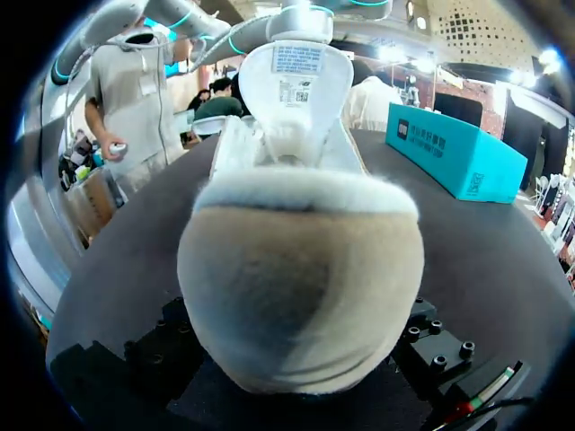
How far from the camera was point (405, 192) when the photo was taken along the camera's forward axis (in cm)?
27.0

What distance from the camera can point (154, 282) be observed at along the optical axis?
137 millimetres

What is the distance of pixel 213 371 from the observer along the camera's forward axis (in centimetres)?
8.6

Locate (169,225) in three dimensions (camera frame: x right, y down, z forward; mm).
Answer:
(-173, 7, 207)

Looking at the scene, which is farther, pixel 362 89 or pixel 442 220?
pixel 362 89

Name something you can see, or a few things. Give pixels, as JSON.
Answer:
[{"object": "tongue", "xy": [297, 72]}]

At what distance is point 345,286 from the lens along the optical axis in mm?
42

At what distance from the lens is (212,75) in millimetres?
2913

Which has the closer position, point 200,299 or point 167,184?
point 200,299

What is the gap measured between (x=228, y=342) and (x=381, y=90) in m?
1.209

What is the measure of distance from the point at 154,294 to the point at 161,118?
85.6cm

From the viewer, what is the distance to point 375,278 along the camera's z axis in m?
0.044

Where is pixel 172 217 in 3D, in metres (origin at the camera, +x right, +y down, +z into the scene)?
(-0.179, -0.004, 0.221)

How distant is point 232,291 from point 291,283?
15 millimetres

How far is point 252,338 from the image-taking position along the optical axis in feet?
0.139

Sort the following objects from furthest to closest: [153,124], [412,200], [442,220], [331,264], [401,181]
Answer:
[153,124] → [401,181] → [412,200] → [442,220] → [331,264]

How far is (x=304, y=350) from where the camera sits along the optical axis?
0.043 metres

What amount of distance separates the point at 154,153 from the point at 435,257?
3.097ft
